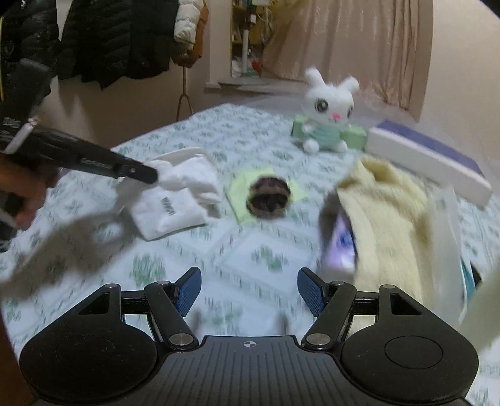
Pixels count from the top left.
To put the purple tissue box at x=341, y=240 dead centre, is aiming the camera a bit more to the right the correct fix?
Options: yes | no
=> yes
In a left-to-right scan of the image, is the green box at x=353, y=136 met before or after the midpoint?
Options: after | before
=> after
